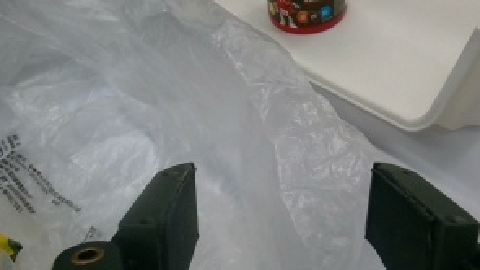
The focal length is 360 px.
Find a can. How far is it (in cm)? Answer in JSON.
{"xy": [308, 5], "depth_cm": 26.2}
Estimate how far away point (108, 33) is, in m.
0.25
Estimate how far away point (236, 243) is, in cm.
20.1
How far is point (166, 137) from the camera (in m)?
0.24
